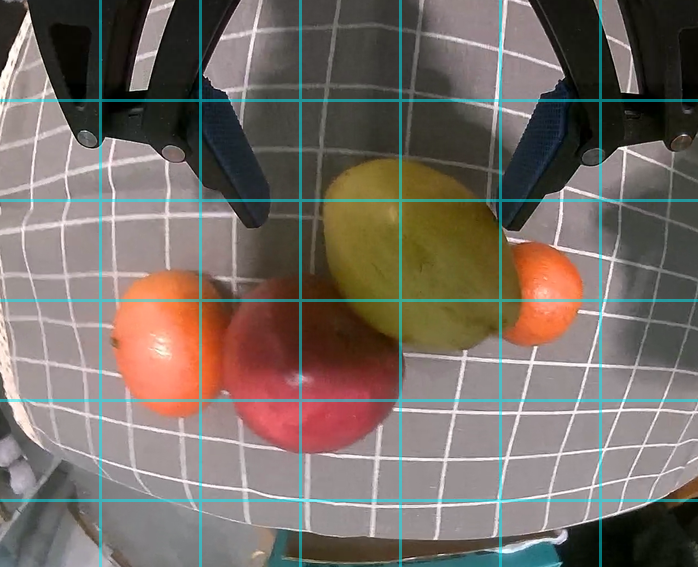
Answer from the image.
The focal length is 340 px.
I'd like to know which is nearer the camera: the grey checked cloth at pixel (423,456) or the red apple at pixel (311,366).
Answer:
the red apple
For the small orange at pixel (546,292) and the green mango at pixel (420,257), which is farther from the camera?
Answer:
the small orange
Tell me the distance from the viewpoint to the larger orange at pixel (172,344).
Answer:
about 11.9 centimeters
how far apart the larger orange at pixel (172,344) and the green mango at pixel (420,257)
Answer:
about 9.9 centimeters
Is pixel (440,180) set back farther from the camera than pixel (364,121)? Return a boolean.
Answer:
false
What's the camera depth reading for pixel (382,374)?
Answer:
about 11.6 centimeters
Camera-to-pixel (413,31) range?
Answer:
about 12.5 centimeters
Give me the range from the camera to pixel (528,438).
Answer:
about 16.9 centimeters
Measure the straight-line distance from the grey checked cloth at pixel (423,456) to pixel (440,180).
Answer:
about 15.1 centimeters
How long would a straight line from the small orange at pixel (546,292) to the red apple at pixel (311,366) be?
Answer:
about 9.3 centimeters
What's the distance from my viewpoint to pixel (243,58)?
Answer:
about 13.6 centimeters
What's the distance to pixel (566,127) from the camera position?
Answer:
about 6.1 centimeters
